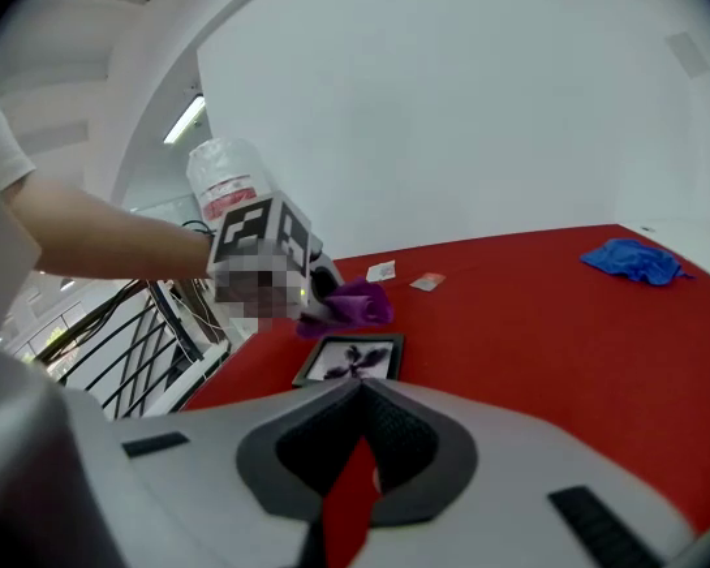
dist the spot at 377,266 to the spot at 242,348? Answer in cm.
About 44.2 centimetres.
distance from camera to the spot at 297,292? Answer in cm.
Maybe 16.4 centimetres.
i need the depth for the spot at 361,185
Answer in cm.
64.6 centimetres from the camera.
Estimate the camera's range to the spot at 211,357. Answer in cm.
Maybe 171.0 centimetres.
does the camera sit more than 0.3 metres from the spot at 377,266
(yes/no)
Yes
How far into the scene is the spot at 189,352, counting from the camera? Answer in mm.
The camera is 1700 millimetres from the spot at 189,352.
